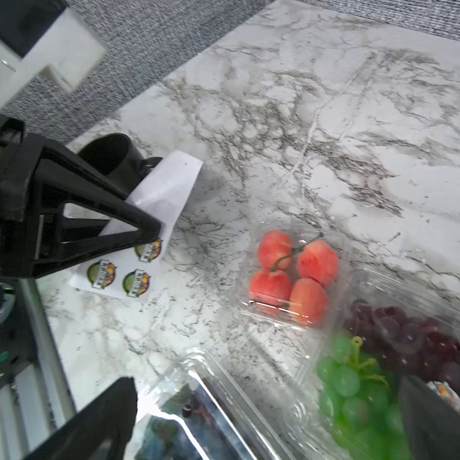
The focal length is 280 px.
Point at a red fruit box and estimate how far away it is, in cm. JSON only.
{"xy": [293, 271], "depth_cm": 28.7}
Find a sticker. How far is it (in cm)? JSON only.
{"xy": [137, 279], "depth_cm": 20.1}
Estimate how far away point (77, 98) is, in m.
0.598
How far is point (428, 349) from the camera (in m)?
0.195
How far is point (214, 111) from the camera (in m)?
0.509
